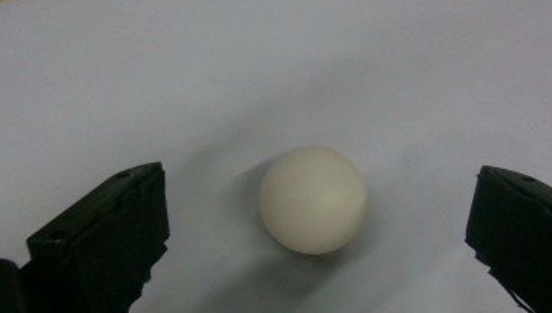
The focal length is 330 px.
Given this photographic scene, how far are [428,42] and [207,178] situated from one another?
13.6cm

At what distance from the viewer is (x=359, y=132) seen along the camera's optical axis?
15.7 centimetres

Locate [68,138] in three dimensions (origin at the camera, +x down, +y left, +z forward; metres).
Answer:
(-0.008, 0.094, 0.154)

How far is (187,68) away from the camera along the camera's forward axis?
0.555 ft

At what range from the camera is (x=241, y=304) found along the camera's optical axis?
12.8 cm

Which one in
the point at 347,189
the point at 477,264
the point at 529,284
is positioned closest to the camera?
the point at 529,284

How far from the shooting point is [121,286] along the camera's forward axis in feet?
0.236

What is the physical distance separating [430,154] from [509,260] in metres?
0.085

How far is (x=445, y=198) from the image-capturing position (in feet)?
0.477

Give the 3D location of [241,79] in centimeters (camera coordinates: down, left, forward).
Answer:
(-3.8, 1.7, 16.7)

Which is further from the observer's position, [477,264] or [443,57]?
[443,57]

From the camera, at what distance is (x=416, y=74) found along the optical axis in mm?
170

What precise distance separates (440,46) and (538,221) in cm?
13.6

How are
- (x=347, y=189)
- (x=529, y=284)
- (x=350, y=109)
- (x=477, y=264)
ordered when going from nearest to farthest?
(x=529, y=284) < (x=347, y=189) < (x=477, y=264) < (x=350, y=109)

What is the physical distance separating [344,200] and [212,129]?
75 mm

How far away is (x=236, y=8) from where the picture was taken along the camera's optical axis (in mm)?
184

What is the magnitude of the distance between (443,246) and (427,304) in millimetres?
25

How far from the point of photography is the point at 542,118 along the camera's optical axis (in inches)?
6.36

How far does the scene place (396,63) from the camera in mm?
172

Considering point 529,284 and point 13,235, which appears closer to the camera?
point 529,284

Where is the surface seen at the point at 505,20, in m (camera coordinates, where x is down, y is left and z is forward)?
(-0.077, -0.130, 0.185)

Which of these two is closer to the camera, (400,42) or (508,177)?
(508,177)

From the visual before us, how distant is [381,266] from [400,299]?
0.015 m
